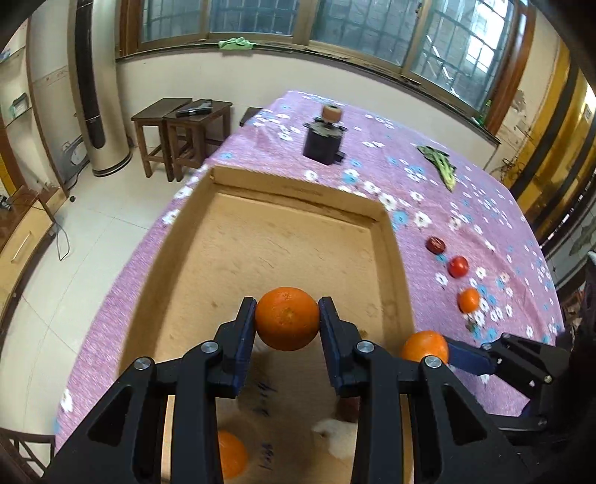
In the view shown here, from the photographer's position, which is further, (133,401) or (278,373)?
(278,373)

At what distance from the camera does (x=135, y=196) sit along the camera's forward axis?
124.1 centimetres

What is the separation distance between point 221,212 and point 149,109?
1402mm

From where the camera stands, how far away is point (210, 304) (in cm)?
17.4

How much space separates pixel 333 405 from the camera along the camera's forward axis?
142mm

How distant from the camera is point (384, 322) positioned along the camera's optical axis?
195 millimetres

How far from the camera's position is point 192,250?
200mm

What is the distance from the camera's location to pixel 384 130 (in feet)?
1.696

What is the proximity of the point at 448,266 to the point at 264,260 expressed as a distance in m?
0.243

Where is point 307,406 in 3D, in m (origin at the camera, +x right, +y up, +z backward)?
(0.015, -0.120, -0.139)

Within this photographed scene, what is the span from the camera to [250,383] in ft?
0.467

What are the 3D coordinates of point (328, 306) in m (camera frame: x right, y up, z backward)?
(0.021, -0.031, -0.109)

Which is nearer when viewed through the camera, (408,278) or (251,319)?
(251,319)

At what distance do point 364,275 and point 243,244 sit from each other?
4.95 inches

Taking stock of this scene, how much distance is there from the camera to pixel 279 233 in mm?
234

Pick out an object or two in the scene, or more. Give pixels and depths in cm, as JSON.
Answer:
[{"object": "box", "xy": [298, 194], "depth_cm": 24.6}]

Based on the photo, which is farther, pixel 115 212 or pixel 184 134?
pixel 184 134

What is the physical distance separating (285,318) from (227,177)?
0.180 metres
